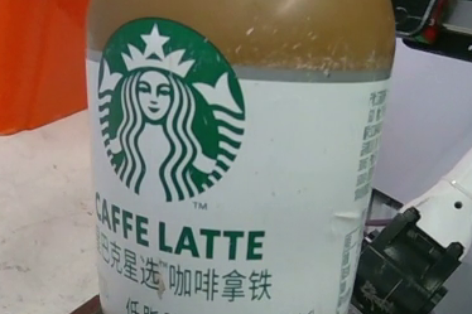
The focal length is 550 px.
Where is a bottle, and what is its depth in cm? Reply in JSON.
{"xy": [241, 27], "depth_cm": 7.2}
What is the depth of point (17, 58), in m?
0.521
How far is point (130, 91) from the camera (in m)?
0.079
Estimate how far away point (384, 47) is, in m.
0.082
